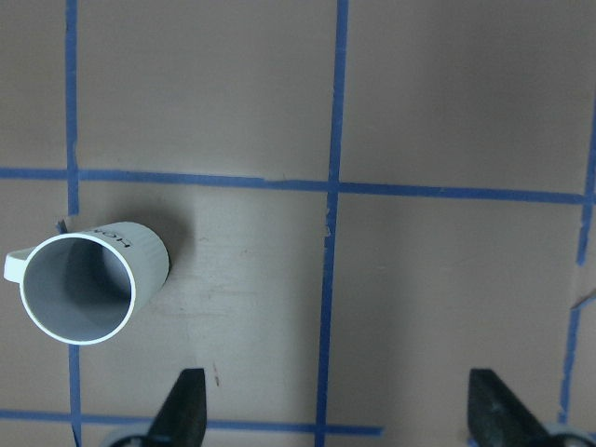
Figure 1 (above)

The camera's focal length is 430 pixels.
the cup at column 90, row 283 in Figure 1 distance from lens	15.6 inches
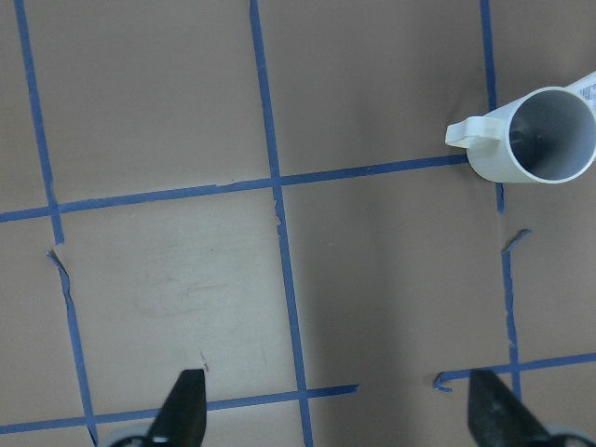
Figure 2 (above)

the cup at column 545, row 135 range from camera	17.2 inches
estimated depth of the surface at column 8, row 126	17.9 inches
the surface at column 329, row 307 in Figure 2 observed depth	18.8 inches
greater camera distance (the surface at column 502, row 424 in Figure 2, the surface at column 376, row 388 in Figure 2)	The surface at column 376, row 388 in Figure 2
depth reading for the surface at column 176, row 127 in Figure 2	18.0 inches
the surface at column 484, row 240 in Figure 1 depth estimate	16.0 inches
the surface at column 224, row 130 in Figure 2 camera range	18.0 inches
